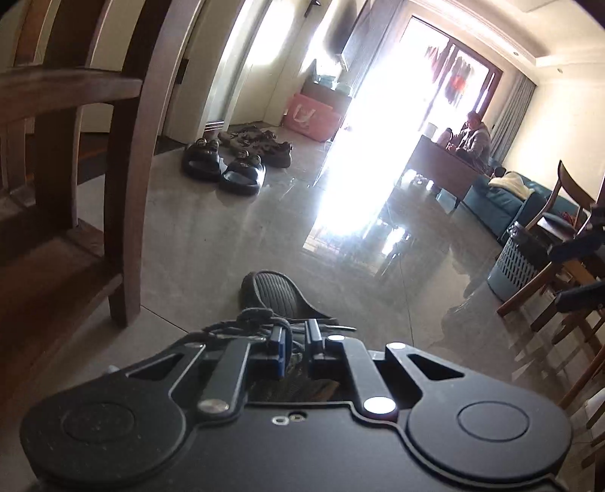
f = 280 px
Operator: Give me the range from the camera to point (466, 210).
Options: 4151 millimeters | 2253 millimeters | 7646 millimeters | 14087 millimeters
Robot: 2253 millimeters
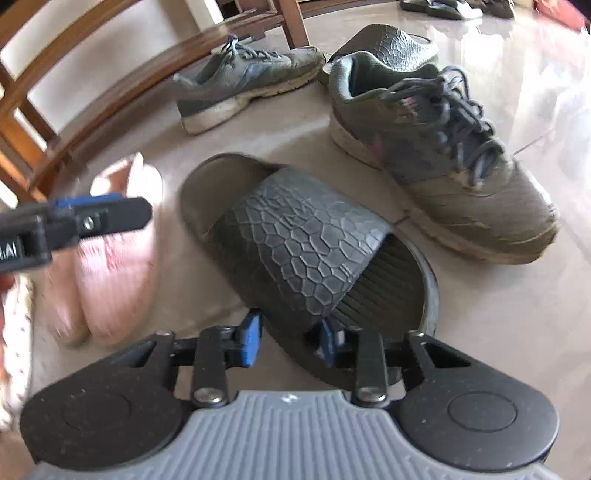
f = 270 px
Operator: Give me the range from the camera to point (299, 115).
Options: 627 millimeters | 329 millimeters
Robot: 329 millimeters
